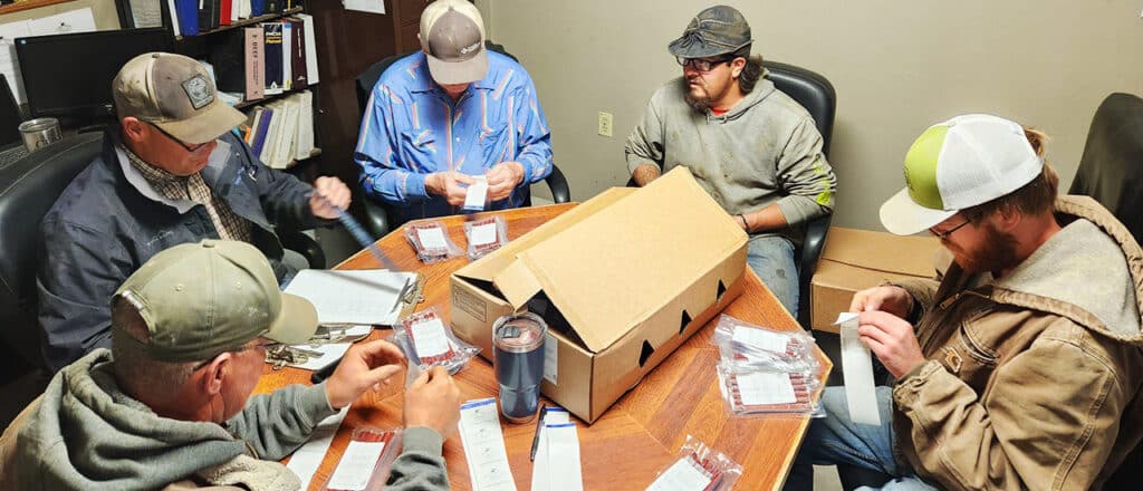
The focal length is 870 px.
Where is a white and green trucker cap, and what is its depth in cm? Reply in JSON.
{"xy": [959, 170], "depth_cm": 146.8}
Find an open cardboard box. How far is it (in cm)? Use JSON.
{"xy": [608, 286], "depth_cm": 156.4}
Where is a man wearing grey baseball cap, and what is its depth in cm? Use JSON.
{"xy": [161, 199], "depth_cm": 185.3}
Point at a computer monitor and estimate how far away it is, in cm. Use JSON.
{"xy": [80, 69], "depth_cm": 264.2}
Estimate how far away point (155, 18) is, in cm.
287.2
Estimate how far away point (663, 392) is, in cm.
161.2
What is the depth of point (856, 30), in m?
2.746
